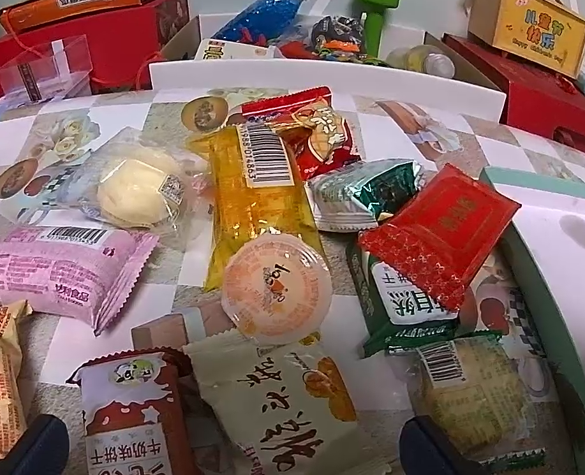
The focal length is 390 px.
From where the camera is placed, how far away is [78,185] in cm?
23.9

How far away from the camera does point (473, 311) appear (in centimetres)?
20.7

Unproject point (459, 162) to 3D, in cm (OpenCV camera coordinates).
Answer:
(14.9, -7.1, 32.5)

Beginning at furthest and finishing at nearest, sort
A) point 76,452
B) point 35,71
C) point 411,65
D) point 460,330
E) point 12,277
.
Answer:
point 411,65
point 35,71
point 460,330
point 12,277
point 76,452

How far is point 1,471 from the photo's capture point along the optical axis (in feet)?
0.188

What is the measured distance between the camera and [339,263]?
0.225 metres

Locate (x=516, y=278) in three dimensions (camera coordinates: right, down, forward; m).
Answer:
(0.148, 0.020, 0.227)

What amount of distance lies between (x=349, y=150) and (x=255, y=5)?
17.20 inches

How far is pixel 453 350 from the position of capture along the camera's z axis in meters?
0.162

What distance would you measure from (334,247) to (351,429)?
0.391 feet

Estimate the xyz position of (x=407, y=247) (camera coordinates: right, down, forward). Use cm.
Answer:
(5.8, 0.4, 19.1)

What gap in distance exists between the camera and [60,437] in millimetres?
84

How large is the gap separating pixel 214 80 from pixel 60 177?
0.195 meters

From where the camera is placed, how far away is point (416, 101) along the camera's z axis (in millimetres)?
407

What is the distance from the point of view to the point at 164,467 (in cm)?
11.3

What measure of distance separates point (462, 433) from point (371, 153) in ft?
0.762

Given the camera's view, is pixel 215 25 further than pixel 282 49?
Yes

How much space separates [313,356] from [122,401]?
8.2cm

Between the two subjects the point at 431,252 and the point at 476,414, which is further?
the point at 431,252

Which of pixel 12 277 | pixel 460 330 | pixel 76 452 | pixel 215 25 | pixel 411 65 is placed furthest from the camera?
pixel 215 25

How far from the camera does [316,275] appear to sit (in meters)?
0.166

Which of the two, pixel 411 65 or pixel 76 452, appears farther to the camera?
pixel 411 65

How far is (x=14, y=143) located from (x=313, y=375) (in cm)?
34.9
